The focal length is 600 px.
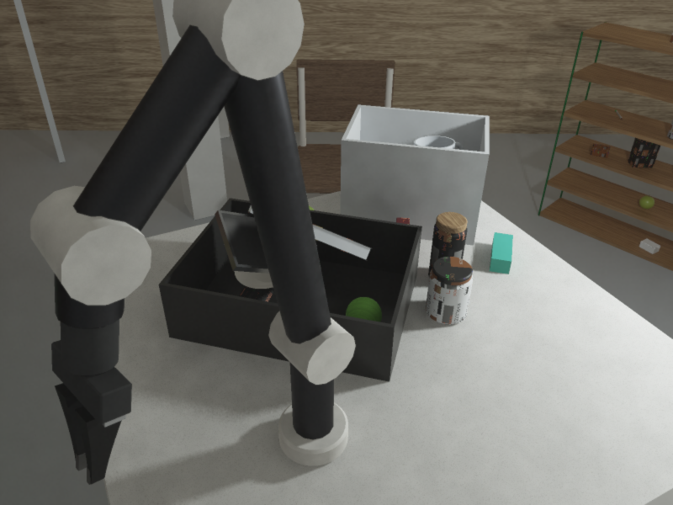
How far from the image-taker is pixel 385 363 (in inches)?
38.23

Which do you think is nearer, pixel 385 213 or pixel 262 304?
pixel 262 304

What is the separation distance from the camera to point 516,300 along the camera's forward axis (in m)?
1.169

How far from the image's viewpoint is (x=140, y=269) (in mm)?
537

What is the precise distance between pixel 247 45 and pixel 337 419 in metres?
0.582

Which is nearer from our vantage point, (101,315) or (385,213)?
(101,315)

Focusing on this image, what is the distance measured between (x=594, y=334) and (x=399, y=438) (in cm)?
43.9

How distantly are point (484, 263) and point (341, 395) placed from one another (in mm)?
471

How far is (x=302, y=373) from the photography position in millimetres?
756

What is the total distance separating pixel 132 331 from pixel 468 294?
2.004 ft

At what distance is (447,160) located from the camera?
122.0cm

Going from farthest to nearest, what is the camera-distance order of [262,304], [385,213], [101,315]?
[385,213] > [262,304] > [101,315]

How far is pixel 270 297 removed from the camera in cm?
116.4

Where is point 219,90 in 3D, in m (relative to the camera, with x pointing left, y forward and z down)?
(0.098, 0.503, -0.136)

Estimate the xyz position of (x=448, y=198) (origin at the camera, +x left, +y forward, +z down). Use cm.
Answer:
(-23.7, 126.9, -11.5)

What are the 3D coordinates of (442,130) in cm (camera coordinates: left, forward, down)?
(-24.6, 138.9, -28.1)

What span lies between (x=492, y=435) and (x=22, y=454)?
5.440 feet

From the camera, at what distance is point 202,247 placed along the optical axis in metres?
1.135

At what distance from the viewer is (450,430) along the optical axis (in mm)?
914

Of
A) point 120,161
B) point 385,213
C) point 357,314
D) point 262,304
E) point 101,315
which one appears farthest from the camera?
point 385,213

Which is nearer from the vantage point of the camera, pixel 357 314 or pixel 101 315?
pixel 101 315

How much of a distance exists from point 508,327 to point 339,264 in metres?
0.362

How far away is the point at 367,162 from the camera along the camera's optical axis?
126.1cm
